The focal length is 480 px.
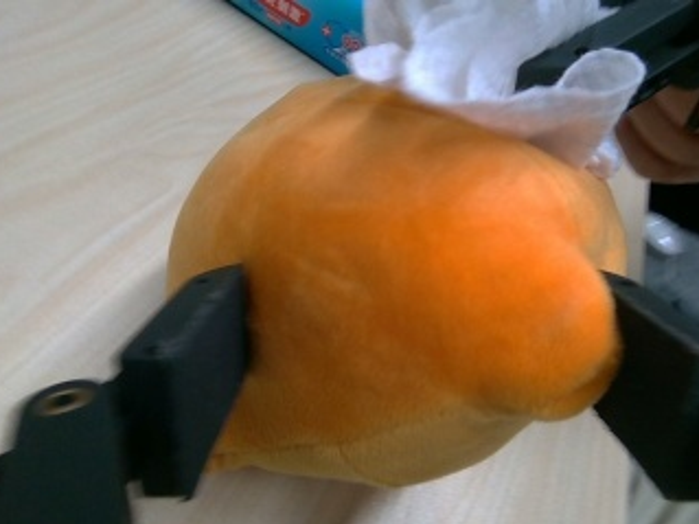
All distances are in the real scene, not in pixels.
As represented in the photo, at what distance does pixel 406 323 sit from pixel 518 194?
0.026 metres

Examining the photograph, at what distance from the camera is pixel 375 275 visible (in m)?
0.074

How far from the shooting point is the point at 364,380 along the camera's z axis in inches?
3.03

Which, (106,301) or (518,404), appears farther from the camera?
(106,301)

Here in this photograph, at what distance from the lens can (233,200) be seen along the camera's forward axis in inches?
3.63

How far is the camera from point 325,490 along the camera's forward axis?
0.151 m

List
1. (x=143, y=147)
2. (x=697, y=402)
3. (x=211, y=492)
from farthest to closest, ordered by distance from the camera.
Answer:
(x=143, y=147), (x=211, y=492), (x=697, y=402)

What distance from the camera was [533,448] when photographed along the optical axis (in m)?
0.181

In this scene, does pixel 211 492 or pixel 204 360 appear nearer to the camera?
pixel 204 360

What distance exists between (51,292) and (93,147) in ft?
0.256

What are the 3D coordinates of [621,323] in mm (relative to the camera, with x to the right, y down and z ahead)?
(46, 10, 79)

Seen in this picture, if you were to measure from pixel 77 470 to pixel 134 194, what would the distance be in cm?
17.3

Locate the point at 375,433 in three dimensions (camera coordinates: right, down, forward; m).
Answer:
(0.004, 0.029, 0.079)

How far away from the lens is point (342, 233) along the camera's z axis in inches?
3.04

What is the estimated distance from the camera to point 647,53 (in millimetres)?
107

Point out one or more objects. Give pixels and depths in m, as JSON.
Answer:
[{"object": "orange plush ball", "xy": [393, 297], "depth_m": 0.073}, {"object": "white wet wipe", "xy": [496, 60], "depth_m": 0.102}]

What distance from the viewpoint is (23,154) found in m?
0.200

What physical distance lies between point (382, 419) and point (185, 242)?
6.0 centimetres
